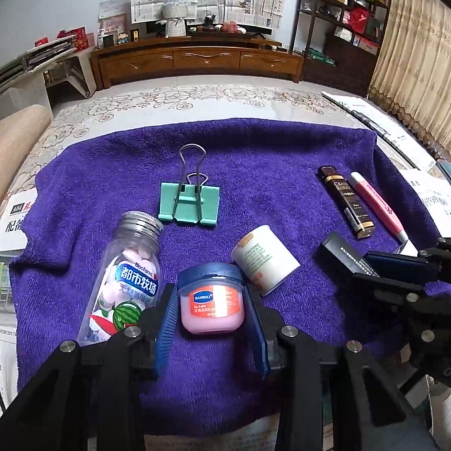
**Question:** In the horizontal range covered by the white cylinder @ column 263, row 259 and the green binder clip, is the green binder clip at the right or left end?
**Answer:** Left.

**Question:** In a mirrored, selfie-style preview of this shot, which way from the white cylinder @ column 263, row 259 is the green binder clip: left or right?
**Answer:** Right.

